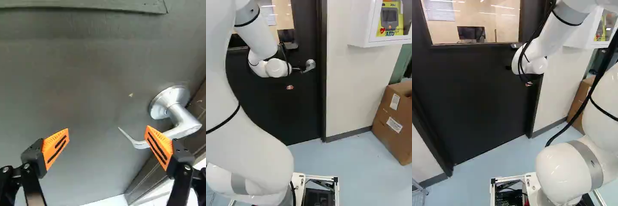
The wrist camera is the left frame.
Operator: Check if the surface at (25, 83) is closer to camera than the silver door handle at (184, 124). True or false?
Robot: true
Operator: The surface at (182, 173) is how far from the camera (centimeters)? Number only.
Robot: 9.4
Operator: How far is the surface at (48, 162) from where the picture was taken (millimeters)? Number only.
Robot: 128
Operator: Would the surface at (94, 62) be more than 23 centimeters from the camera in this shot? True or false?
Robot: false
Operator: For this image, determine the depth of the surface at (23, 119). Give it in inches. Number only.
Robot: 6.7
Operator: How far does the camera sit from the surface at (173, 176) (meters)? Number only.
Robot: 0.108
